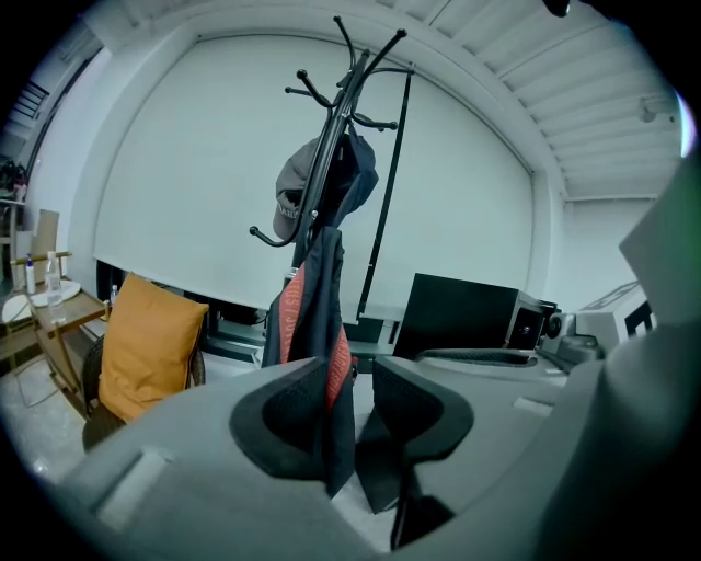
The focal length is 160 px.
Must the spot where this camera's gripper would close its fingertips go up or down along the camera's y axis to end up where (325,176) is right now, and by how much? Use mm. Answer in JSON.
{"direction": "up", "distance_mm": 250}

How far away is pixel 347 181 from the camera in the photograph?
0.32 metres

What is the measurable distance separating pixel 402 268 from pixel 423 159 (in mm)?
630

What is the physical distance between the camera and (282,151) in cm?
59.5

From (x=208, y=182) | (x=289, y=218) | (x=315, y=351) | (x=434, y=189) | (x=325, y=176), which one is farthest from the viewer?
(x=434, y=189)

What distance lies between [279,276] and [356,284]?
33.9 centimetres

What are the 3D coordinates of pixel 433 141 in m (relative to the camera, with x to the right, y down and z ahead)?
(0.491, -0.817, 0.757)

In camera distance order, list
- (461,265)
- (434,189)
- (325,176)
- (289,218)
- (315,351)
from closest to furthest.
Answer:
(315,351), (325,176), (289,218), (434,189), (461,265)

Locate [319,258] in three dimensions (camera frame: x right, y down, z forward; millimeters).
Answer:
(-37, -24, 190)

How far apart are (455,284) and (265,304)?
706 mm

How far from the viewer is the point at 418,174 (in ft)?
2.49

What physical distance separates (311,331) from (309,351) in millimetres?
25

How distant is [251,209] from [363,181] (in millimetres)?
548

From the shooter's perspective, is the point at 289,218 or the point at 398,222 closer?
the point at 289,218

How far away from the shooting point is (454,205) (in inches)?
32.60

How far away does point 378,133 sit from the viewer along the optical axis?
682 mm

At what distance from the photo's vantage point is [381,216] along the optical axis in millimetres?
741

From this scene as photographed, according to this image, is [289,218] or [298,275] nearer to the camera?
[298,275]

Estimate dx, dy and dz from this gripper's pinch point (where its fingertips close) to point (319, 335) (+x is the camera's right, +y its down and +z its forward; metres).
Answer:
(-0.044, 0.013, 0.075)

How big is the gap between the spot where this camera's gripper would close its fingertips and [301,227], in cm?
26.6

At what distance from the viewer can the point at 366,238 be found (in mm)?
736

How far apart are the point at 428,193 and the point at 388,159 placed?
279 mm

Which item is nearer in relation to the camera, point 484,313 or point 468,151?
point 484,313

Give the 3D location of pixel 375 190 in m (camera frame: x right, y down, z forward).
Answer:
(0.114, -0.416, 0.717)

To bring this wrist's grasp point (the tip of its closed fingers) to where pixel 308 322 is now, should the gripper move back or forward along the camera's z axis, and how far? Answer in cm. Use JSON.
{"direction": "forward", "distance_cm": 7.8}

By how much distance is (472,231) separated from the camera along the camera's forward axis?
885 mm

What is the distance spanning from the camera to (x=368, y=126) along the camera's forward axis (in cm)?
30.3
